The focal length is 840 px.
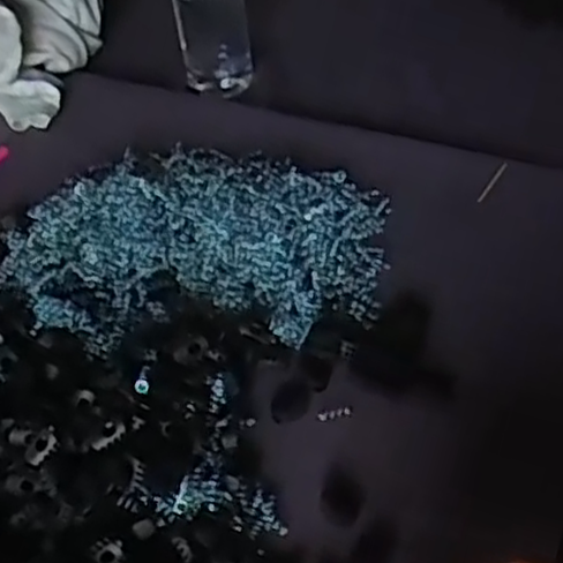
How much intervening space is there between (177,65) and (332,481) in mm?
447

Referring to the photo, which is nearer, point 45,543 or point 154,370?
point 45,543

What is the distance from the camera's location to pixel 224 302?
53.4 cm

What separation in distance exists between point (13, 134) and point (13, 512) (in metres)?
0.37

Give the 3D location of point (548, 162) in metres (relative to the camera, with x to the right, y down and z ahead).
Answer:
(0.199, -0.089, 0.646)

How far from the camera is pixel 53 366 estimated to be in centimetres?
49.3

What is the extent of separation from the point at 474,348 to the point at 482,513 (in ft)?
0.95

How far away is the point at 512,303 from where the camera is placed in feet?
2.27

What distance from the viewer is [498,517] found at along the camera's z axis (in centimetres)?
45.5

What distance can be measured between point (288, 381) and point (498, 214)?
0.799ft

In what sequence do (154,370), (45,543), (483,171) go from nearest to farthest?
(45,543)
(154,370)
(483,171)

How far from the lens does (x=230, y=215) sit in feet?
1.89

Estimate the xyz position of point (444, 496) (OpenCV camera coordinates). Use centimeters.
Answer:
(8.8, 11.7, 45.9)

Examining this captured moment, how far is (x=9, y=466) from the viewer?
0.45 metres

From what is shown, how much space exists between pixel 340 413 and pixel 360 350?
0.04 meters

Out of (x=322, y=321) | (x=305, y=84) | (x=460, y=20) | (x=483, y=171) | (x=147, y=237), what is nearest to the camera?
(x=322, y=321)

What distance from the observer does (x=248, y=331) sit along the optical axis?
0.52m

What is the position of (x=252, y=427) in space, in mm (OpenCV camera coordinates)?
(-17, 84, 485)

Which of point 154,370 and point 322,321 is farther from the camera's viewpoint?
point 322,321

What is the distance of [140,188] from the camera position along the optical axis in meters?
0.60

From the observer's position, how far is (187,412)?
47.4 cm

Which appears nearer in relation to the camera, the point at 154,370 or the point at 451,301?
the point at 154,370

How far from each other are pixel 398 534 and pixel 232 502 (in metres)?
0.09
